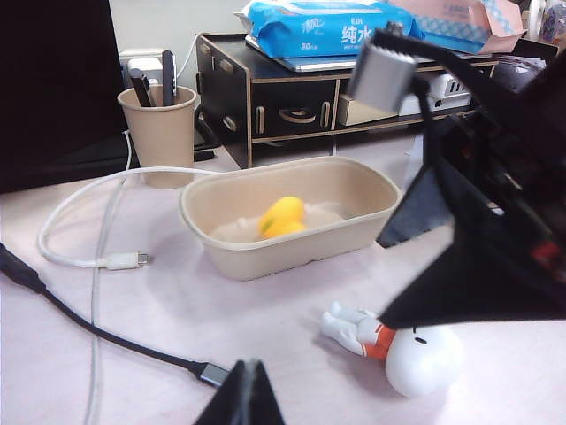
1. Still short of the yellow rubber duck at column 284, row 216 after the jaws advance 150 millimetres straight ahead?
yep
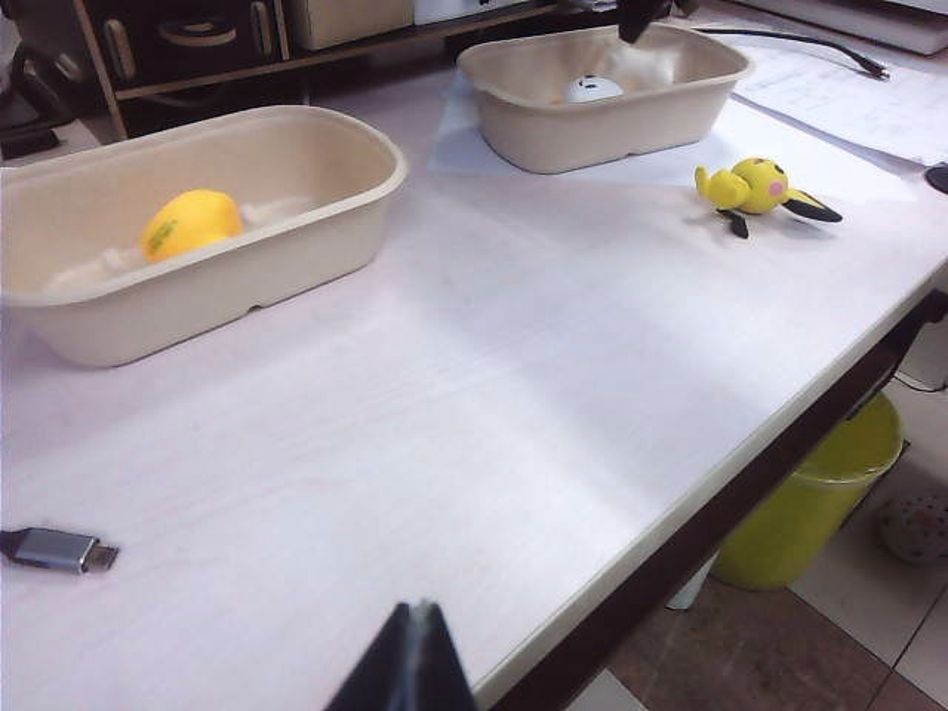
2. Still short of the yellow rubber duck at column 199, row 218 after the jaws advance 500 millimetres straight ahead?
nope
